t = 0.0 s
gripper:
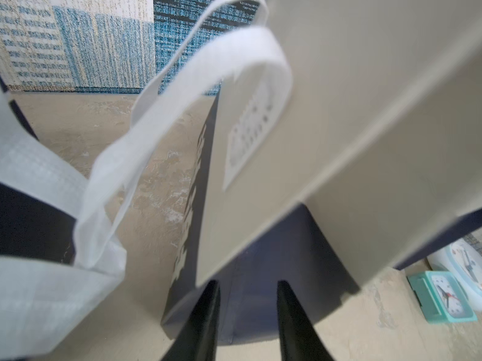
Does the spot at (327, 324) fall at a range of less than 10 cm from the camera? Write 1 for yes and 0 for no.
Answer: 0
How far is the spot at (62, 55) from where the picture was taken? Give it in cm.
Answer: 33
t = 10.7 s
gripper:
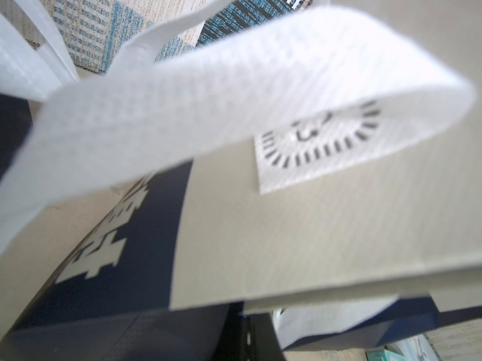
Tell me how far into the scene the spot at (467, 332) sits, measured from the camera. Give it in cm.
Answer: 42
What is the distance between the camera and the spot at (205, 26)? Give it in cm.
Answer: 36
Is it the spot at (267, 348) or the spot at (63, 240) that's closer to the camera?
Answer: spot at (267, 348)
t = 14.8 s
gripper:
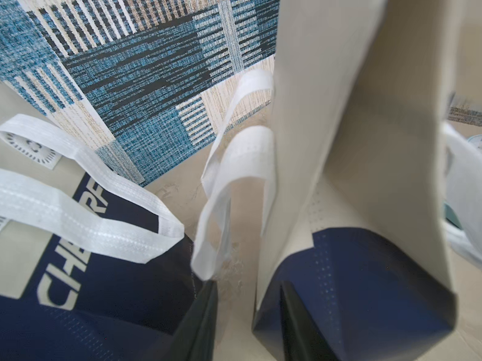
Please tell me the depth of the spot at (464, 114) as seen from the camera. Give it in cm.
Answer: 42
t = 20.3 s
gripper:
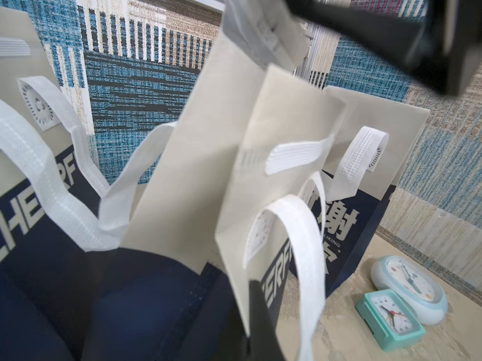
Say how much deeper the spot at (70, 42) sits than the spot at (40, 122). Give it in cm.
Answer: 21
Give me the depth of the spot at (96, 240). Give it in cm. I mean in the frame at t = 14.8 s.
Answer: 12
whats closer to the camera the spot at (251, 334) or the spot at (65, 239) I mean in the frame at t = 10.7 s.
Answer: spot at (251, 334)
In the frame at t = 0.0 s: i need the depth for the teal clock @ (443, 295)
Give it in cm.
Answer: 28
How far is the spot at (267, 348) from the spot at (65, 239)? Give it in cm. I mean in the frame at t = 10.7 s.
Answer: 22
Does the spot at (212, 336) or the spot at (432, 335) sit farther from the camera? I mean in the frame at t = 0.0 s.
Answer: spot at (432, 335)
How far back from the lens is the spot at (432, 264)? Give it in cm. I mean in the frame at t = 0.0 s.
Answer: 33
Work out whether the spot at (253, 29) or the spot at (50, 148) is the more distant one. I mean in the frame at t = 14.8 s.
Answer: spot at (253, 29)
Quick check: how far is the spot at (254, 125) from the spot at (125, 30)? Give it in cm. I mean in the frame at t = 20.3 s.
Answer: 46
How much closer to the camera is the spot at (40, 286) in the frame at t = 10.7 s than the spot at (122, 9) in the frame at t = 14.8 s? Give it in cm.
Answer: 19
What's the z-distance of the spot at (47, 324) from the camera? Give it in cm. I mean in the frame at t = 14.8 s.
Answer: 11
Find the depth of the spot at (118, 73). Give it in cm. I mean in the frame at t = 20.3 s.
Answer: 41
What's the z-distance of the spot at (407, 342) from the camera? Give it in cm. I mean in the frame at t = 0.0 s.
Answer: 26
